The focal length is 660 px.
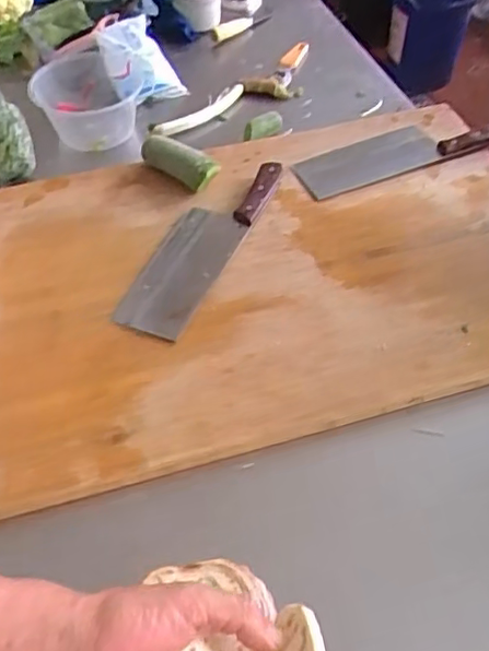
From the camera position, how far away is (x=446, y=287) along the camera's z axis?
806mm

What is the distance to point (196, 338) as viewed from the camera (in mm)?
767

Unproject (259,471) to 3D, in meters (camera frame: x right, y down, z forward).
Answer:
(0.016, 0.155, 0.694)

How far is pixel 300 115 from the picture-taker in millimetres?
1120

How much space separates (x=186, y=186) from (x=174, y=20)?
19.00 inches

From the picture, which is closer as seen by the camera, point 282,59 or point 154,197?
point 154,197

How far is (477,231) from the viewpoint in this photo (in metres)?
0.876

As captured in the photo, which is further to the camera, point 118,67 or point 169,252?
point 118,67

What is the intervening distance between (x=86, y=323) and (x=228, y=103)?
1.683ft

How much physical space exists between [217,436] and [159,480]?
75 mm

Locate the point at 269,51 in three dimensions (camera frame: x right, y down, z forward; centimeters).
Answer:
(4.8, -51.6, 126.2)

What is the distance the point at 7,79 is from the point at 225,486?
93.3 centimetres

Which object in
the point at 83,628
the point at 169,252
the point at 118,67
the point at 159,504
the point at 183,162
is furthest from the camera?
the point at 118,67

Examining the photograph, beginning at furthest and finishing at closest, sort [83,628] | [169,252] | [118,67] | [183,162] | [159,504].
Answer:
[118,67] > [183,162] > [169,252] > [159,504] > [83,628]

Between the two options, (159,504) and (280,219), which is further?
(280,219)

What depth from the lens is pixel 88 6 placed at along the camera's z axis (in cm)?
122.0

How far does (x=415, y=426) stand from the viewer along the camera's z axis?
2.345ft

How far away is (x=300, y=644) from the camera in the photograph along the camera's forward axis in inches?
15.13

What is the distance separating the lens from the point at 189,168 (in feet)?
3.069

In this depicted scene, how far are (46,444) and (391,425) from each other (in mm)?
367

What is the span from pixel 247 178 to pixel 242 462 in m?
0.454

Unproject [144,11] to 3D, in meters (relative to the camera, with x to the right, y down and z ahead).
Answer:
(-0.176, -0.557, 1.195)

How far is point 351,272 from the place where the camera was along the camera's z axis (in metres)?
0.837
